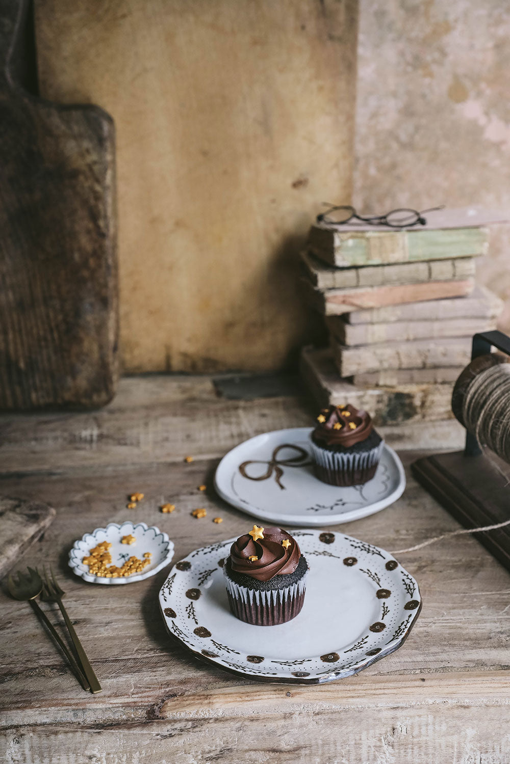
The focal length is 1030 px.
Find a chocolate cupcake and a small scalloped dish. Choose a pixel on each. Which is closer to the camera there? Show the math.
Chocolate cupcake: at (265, 577), depth: about 80.8 cm
Small scalloped dish: at (123, 550), depth: about 92.4 cm
Depths: 80.8 < 92.4
Closer to the camera: chocolate cupcake
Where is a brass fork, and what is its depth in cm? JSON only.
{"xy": [56, 597], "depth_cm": 85.6}
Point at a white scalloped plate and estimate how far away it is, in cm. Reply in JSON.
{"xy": [324, 623], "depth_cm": 82.5}
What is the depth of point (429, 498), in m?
0.99
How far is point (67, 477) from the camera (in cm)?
105.5
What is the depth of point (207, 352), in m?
1.31
